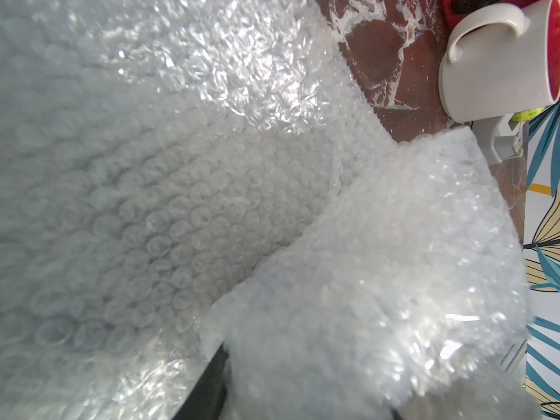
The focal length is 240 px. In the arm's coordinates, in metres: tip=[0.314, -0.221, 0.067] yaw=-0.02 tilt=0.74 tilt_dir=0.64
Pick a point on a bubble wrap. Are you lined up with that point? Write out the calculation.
Bubble wrap: pixel (160, 132)
Spot straight below the gripper: (235, 300)
Offset right in the picture ≈ -0.036 m
Offset up in the picture ≈ 0.083 m
Picture right, in the arm's axes = (cos(yaw), sin(yaw)) = (cos(-0.02), sin(-0.02)) = (1.000, -0.020)
Picture up, in the arm's axes = (-sin(yaw), cos(yaw)) = (0.020, 1.000)
Move = offset right × picture right + offset up × picture up = -0.036 × (1.000, -0.020) + 0.083 × (0.020, 1.000) = (-0.034, 0.084) m
New position = tip + move = (0.314, -0.221) + (-0.034, 0.084) = (0.280, -0.137) m
Distance to move = √((-0.034)² + 0.084²) = 0.091 m
Lined up (within 0.02 m)? 0.091 ≥ 0.02, so no
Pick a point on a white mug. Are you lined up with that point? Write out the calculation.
White mug: pixel (503, 63)
Spot straight below the gripper: (235, 300)
Offset right in the picture ≈ 0.233 m
Offset up in the picture ≈ 0.166 m
Picture right, in the arm's axes = (cos(yaw), sin(yaw)) = (cos(-0.02), sin(-0.02)) = (1.000, -0.020)
Picture up, in the arm's axes = (-sin(yaw), cos(yaw)) = (0.020, 1.000)
Move = offset right × picture right + offset up × picture up = 0.233 × (1.000, -0.020) + 0.166 × (0.020, 1.000) = (0.236, 0.161) m
New position = tip + move = (0.314, -0.221) + (0.236, 0.161) = (0.550, -0.060) m
Distance to move = √(0.236² + 0.161²) = 0.286 m
Lined up (within 0.02 m)? 0.286 ≥ 0.02, so no
